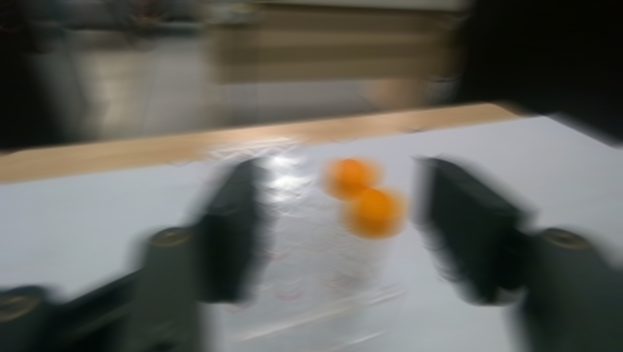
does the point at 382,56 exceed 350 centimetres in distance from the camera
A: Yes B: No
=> B: No
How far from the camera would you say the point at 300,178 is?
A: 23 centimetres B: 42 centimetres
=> A: 23 centimetres
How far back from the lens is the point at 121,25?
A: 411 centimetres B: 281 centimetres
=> B: 281 centimetres
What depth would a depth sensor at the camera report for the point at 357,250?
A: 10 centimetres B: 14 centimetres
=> B: 14 centimetres
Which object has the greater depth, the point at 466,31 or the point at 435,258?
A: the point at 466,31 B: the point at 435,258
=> A: the point at 466,31
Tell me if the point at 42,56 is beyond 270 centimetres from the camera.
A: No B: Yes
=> A: No
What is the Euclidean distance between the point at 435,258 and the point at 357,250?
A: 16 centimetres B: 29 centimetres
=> A: 16 centimetres
